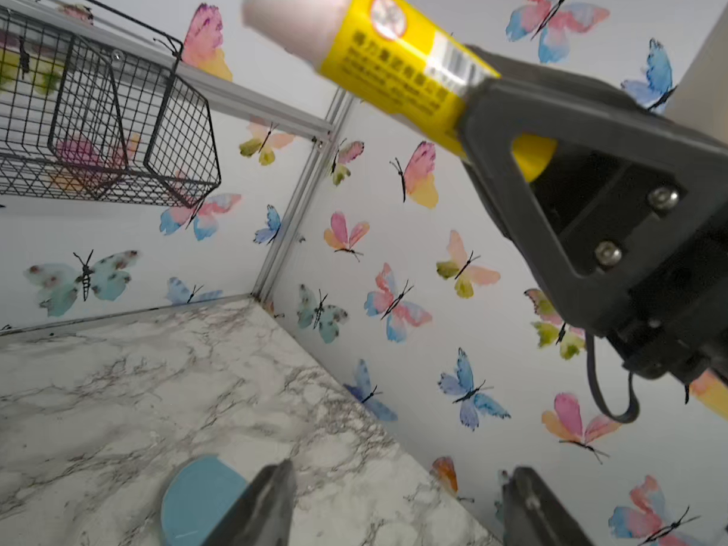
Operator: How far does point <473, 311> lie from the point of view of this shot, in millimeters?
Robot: 724 mm
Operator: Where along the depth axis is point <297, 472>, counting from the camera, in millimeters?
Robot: 605 mm
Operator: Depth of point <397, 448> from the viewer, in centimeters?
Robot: 74 cm
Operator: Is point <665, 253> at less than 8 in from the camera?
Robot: yes
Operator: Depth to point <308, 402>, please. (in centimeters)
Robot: 73 cm
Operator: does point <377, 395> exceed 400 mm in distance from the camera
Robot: yes
